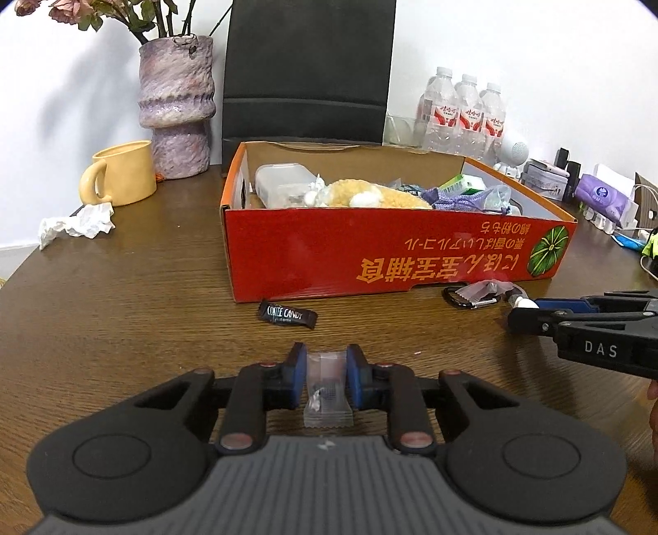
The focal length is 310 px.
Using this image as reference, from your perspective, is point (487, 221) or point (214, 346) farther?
point (487, 221)

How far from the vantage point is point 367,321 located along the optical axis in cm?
20.7

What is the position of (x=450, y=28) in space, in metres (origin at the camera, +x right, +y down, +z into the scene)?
(0.253, -0.511, 0.439)

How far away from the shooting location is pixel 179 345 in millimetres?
175

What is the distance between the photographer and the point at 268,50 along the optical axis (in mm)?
361

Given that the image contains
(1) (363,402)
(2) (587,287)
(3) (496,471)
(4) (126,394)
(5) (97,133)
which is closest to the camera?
(3) (496,471)

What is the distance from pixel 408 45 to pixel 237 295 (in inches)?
22.72

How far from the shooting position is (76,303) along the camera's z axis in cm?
19.2

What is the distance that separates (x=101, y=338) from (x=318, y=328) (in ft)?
0.510

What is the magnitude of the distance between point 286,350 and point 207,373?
0.299 ft

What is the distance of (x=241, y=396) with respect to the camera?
0.257 feet

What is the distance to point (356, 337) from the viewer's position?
0.194 meters

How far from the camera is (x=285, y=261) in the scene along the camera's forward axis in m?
0.196

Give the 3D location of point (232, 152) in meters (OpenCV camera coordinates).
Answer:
(-0.148, -0.193, 0.434)

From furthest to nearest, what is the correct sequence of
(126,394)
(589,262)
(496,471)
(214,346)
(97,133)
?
(97,133) → (589,262) → (214,346) → (126,394) → (496,471)

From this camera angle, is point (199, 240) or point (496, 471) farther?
point (199, 240)

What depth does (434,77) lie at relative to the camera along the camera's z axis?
1.625 feet

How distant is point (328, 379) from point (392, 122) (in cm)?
54.8

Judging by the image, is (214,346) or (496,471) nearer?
(496,471)

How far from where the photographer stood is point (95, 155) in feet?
1.081

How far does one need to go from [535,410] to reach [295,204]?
295mm

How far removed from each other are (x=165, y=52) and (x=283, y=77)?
0.630 feet

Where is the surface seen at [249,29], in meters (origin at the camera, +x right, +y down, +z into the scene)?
(-0.117, -0.367, 0.336)
